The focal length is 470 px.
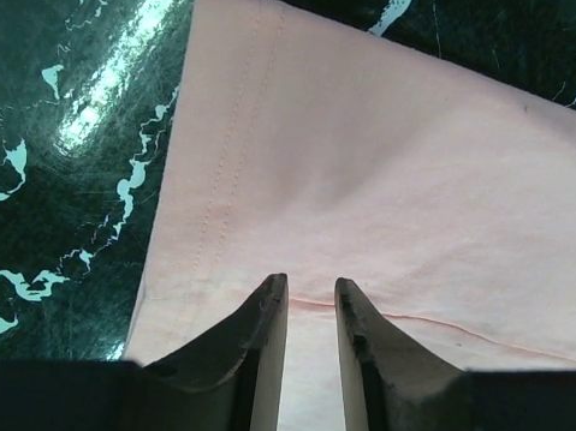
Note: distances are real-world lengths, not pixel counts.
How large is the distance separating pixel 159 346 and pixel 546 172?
0.181 m

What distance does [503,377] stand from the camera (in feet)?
0.107

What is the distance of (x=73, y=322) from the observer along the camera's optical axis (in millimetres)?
212

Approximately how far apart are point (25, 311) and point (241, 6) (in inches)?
6.24

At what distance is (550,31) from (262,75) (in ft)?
0.320

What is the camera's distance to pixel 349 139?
165 mm

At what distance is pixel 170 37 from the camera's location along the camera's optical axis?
15.3 centimetres

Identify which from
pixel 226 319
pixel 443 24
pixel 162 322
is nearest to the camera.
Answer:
pixel 226 319

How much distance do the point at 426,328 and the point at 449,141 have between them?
95mm

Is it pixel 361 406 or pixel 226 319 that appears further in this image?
pixel 226 319

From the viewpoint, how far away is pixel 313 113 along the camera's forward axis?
6.34 inches

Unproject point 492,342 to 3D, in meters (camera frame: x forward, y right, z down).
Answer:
(0.222, 0.100, 0.063)

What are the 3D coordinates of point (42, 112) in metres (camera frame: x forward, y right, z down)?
(0.165, -0.083, -0.035)

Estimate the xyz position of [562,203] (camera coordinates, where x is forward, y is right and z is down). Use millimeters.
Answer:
(181, 110, -5)

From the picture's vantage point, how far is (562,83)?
0.161 metres

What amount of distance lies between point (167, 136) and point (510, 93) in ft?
0.399

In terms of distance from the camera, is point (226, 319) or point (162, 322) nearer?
point (226, 319)

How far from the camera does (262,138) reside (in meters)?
0.166

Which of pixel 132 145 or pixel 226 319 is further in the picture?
pixel 132 145

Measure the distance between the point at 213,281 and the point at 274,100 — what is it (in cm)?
8.2

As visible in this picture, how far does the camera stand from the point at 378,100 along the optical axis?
0.158m

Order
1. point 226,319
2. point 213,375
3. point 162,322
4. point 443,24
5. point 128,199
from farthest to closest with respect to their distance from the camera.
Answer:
1. point 162,322
2. point 128,199
3. point 443,24
4. point 226,319
5. point 213,375

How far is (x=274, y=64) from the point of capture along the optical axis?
15.4 cm
